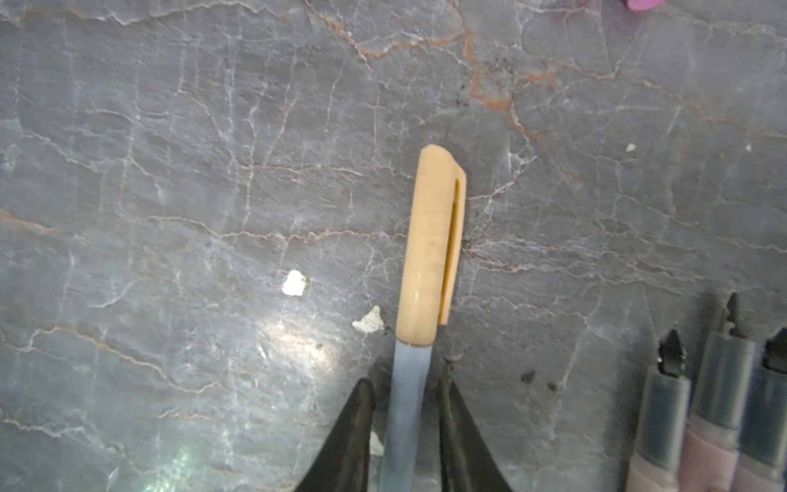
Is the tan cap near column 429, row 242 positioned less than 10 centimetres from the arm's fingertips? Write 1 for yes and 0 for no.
1
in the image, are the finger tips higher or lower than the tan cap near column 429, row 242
lower
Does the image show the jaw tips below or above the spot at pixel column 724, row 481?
above
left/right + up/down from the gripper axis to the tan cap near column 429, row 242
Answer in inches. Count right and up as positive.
0.3, 1.9
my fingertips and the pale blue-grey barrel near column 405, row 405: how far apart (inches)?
0.4
